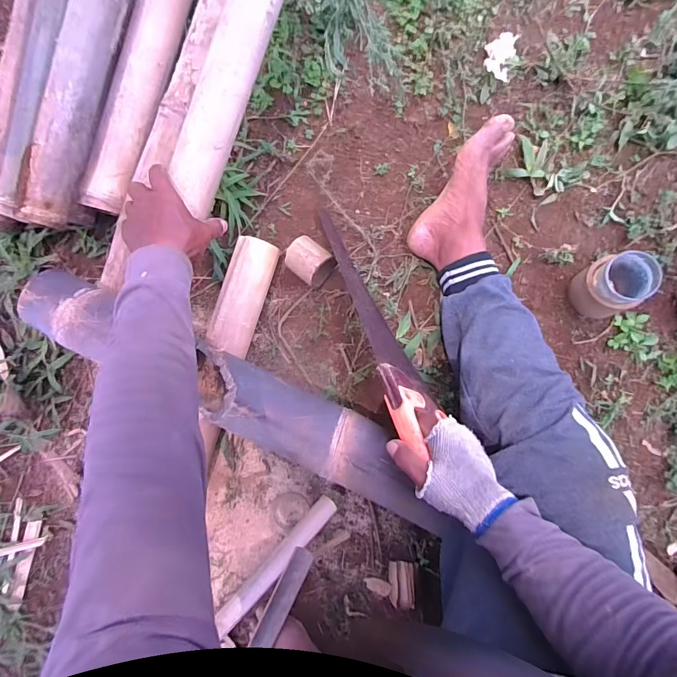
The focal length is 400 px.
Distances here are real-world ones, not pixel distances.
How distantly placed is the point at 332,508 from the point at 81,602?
425 mm

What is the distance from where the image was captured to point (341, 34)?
26.41 inches

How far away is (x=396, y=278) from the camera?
25.33 inches

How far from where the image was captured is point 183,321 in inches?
15.84

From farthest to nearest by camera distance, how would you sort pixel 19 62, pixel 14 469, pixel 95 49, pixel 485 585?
pixel 14 469
pixel 19 62
pixel 95 49
pixel 485 585

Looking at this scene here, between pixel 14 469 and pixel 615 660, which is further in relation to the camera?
pixel 14 469

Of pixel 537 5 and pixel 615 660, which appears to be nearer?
pixel 615 660

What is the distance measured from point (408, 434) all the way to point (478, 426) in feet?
0.381

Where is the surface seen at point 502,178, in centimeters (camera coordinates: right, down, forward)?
(26.5, -25.8, 63.8)

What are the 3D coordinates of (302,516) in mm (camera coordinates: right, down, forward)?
(-59, 295, 656)

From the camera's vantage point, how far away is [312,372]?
66.6 centimetres

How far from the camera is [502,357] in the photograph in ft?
1.674

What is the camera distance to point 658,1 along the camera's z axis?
600 millimetres

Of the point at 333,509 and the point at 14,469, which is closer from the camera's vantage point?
the point at 333,509

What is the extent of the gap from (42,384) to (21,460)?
0.148 meters

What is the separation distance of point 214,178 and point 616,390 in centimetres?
65.7

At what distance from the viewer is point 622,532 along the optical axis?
405mm

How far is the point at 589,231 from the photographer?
0.620 metres

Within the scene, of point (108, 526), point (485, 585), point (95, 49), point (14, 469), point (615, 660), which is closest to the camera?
point (108, 526)

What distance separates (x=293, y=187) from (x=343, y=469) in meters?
0.479

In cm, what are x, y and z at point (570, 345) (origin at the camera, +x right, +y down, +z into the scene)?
(36.0, 1.1, 61.4)

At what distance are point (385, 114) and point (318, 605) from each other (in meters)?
0.819

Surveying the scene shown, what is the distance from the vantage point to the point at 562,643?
360mm
